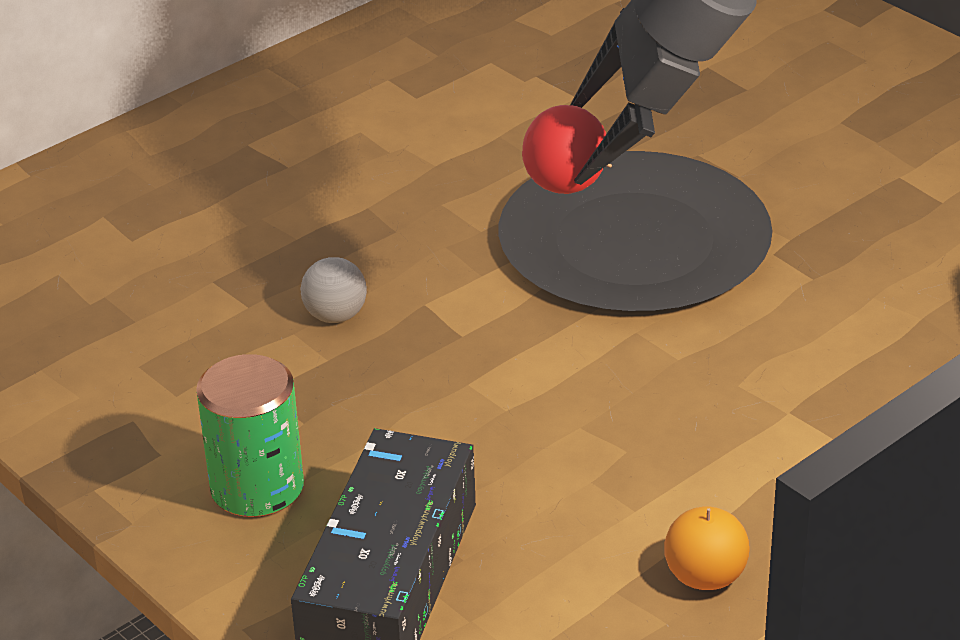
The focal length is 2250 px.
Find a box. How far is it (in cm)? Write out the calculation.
Position in the image: (388, 541)
Edge pixels: (329, 519), (448, 568)
Size in pixels = sqrt((448 - 329)^2 + (568 - 519)^2) = 129 px
True size: about 10.0 cm
Depth = focal length * true size / size in pixels = 2250 * 10.0 / 129 = 174.4 cm
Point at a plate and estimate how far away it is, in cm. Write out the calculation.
Position in the image: (639, 234)
Edge pixels: (499, 231), (771, 231)
Size in pixels = 771 - 499 = 272 px
True size: about 24.3 cm
Depth = focal length * true size / size in pixels = 2250 * 24.3 / 272 = 201.0 cm
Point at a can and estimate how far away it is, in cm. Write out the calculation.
Position in the image: (250, 435)
Edge pixels: (241, 355), (261, 515)
Size in pixels = sqrt((261 - 241)^2 + (515 - 355)^2) = 161 px
True size: about 12.6 cm
Depth = focal length * true size / size in pixels = 2250 * 12.6 / 161 = 176.1 cm
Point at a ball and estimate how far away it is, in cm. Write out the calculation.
Position in the image: (333, 290)
Edge pixels: (301, 290), (366, 290)
Size in pixels = 366 - 301 = 65 px
True size: about 5.5 cm
Depth = focal length * true size / size in pixels = 2250 * 5.5 / 65 = 190.4 cm
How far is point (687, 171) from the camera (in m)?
2.086
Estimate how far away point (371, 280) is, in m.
1.989
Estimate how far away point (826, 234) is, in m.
2.024
